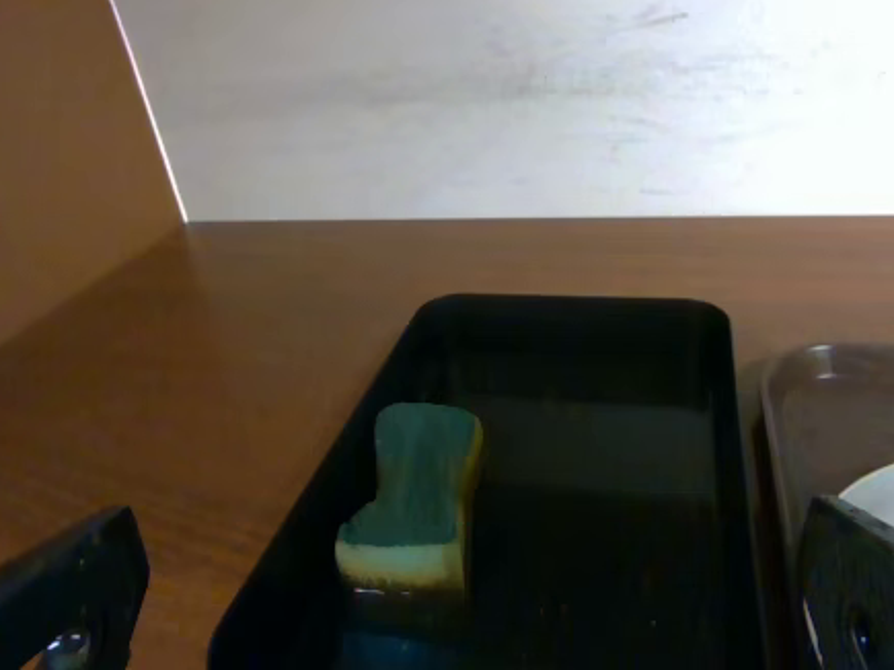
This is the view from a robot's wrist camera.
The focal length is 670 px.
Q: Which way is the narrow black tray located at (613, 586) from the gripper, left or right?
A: Going by the photo, right.
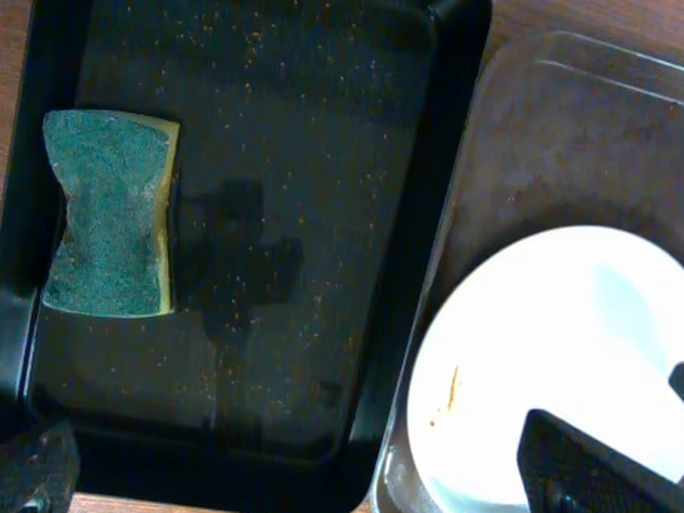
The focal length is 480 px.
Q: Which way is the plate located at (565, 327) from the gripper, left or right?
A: Going by the photo, right.
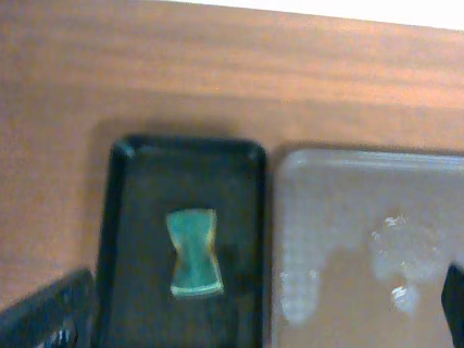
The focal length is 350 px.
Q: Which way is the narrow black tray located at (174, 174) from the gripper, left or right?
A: Going by the photo, left.
